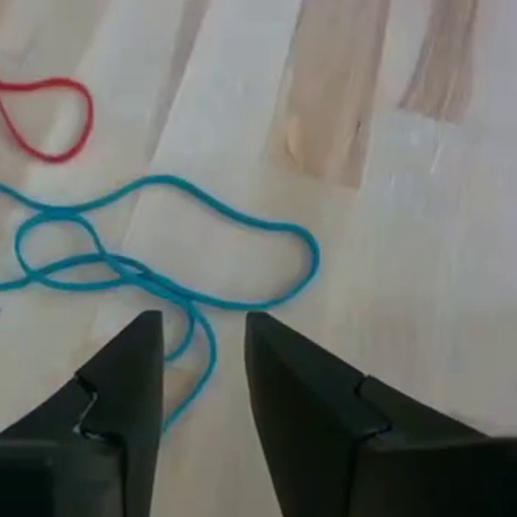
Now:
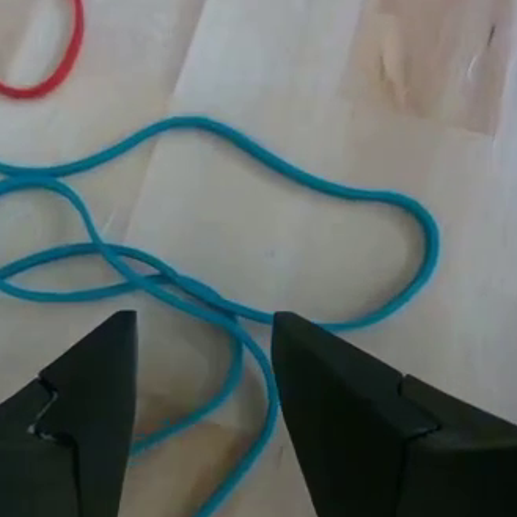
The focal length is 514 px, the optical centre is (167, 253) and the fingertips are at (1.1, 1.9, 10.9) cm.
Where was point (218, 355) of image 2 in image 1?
[179, 324]
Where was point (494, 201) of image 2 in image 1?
[357, 230]
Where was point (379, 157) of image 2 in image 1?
[284, 202]
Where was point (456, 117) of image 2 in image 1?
[335, 177]
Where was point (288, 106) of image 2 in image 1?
[227, 169]
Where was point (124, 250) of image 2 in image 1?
[121, 258]
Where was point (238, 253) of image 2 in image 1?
[193, 261]
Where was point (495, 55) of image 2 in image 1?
[360, 140]
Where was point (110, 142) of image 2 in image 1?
[111, 190]
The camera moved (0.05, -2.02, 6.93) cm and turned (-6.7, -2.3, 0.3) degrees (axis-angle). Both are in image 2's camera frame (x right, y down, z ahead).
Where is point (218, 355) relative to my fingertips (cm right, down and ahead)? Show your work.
Same point in image 1: (179, 324)
Lens distortion: small
With the camera's turn undone = (179, 324) rotated by (6.7, 2.3, -0.3) degrees = (200, 263)
Parallax in y = 263 - 355 = -92 px
Pixels from centre = 263 - 253 = 10 px
Depth = (focal length × move down - pixels from centre × move ahead) / parallax = (514 × (-2.02) - 10 × 6.93) / (-92) = (-1038.28 - 69.3) / (-92) = -1107.58 / (-92) = 12.0 cm
Right of the camera = (x - centre x) × depth / focal length = (218 - 167) × 12.0 / 514 = 1.2 cm
Down from the camera = (y - centre y) × depth / focal length = (355 - 253) × 12.0 / 514 = 2.4 cm
Offset = (right, down, depth) - fingertips = (1.2, 2.4, 12.0) - (1.1, 1.9, 10.9) = (0.1, 0.5, 1.1) cm
Between the fingers? maybe
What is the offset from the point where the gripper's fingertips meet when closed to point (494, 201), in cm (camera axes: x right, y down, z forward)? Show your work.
Same point in image 1: (357, 230)
Lens distortion: small
With the camera's turn undone = (357, 230) rotated by (6.7, 2.3, -0.3) degrees = (383, 167)
Parallax in x = 383 - 494 = -111 px
Pixels from centre = 383 - 167 = 216 px
Depth = (focal length × move right - pixels from centre × move ahead) / parallax = (514 × 0.05 - 216 × 6.93) / (-111) = (25.7 - 1496.88) / (-111) = -1471.18 / (-111) = 13.3 cm
Right of the camera = (x - centre x) × depth / focal length = (494 - 167) × 13.3 / 514 = 8.5 cm
Down from the camera = (y - centre y) × depth / focal length = (201 - 253) × 13.3 / 514 = -1.3 cm
Offset = (right, down, depth) - fingertips = (8.5, -1.3, 13.3) - (1.1, 1.9, 10.9) = (7.4, -3.2, 2.4) cm
Between the fingers? no
